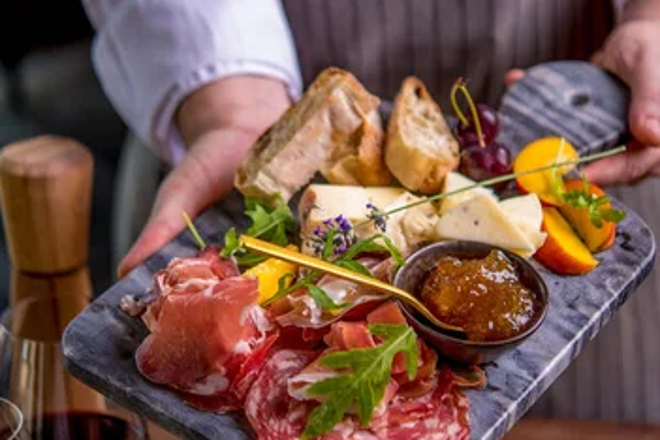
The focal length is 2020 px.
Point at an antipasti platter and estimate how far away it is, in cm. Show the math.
Location: (369, 350)
Opposite edges: (149, 418), (623, 136)
Span in the image = sqrt((623 - 149)**2 + (418 - 136)**2) = 552 px
Real span ~ 28.4 cm
Distance from the camera = focal length * real span / span in the image = 2020 * 28.4 / 552 = 103.9 cm
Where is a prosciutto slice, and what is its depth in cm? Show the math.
Location: (205, 331)
Opposite edges: (200, 254), (213, 408)
Span in the image = sqrt((213 - 200)**2 + (408 - 254)**2) = 155 px
Real span ~ 7.7 cm
Distance from the camera = focal length * real span / span in the image = 2020 * 7.7 / 155 = 100.3 cm
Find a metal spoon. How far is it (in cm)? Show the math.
Location: (346, 277)
Opposite edges: (243, 235), (463, 330)
Span in the image = sqrt((463 - 243)**2 + (330 - 235)**2) = 240 px
Real span ~ 12.2 cm
Distance from the camera = focal length * real span / span in the image = 2020 * 12.2 / 240 = 102.7 cm
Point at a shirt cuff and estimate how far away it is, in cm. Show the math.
Location: (190, 47)
Opposite edges: (104, 87), (281, 6)
Span in the image = sqrt((281 - 104)**2 + (87 - 6)**2) = 195 px
Real span ~ 12.6 cm
Distance from the camera = focal length * real span / span in the image = 2020 * 12.6 / 195 = 130.5 cm
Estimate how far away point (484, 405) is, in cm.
101.2
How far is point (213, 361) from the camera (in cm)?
99.5
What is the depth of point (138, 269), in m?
1.111
